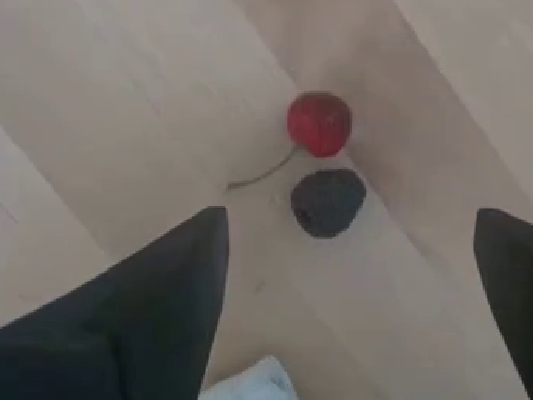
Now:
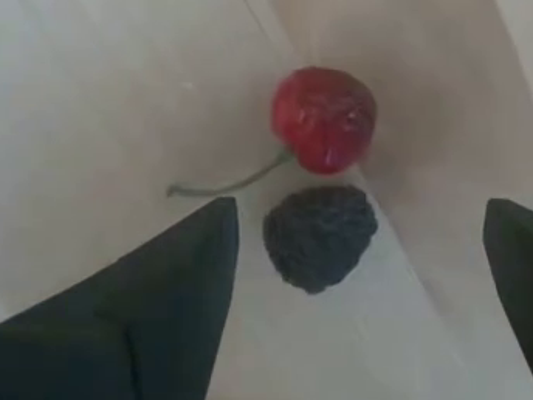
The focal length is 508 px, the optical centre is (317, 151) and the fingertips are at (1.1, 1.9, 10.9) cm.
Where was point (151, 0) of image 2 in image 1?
[203, 63]
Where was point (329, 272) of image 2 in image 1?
[335, 226]
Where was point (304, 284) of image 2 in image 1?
[318, 235]
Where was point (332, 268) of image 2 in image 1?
[337, 223]
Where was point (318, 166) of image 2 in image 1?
[318, 151]
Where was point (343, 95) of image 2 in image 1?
[329, 106]
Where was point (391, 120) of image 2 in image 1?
[366, 123]
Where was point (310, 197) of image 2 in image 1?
[316, 171]
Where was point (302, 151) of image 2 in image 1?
[307, 143]
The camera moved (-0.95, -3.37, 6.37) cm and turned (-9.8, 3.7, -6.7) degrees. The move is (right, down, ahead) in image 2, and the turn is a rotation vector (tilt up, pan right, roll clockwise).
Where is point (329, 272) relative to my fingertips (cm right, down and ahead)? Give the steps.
Match in image 1: (335, 226)
Lens distortion: small
Corrected for the turn = (335, 226) rotated by (9.8, -3.7, 6.7) degrees = (298, 138)
Parallax in y = 138 - 272 = -134 px
Pixels from centre = 138 - 151 = -13 px
Depth = (focal length · move down - pixels from centre · move ahead) / parallax = (508 · (-3.37) - (-13) · 6.37) / (-134) = (-1711.96 - (-82.81)) / (-134) = -1629.15 / (-134) = 12.2 cm
Right of the camera = (x - centre x) · depth / focal length = (329 - 317) · 12.2 / 508 = 0.3 cm
Down from the camera = (y - centre y) · depth / focal length = (272 - 151) · 12.2 / 508 = 2.9 cm
From the fingertips = (right, down, depth) - fingertips = (0.3, 2.9, 12.2) - (1.1, 1.9, 10.9) = (-0.8, 1.0, 1.3) cm
Would the fingertips close on that exact spot? maybe
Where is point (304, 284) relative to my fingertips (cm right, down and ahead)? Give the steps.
Match in image 1: (318, 235)
Lens distortion: small
Corrected for the turn = (318, 235) rotated by (9.8, -3.7, 6.7) degrees = (281, 145)
Parallax in y = 145 - 284 = -139 px
Pixels from centre = 145 - 151 = -6 px
Depth = (focal length · move down - pixels from centre · move ahead) / parallax = (508 · (-3.37) - (-6) · 6.37) / (-139) = (-1711.96 - (-38.22)) / (-139) = -1673.74 / (-139) = 12.0 cm
Right of the camera = (x - centre x) · depth / focal length = (304 - 317) · 12.0 / 508 = -0.3 cm
Down from the camera = (y - centre y) · depth / focal length = (284 - 151) · 12.0 / 508 = 3.1 cm
From the fingertips = (right, down, depth) - fingertips = (-0.3, 3.1, 12.0) - (1.1, 1.9, 10.9) = (-1.4, 1.2, 1.1) cm
Would the fingertips close on that exact spot? maybe
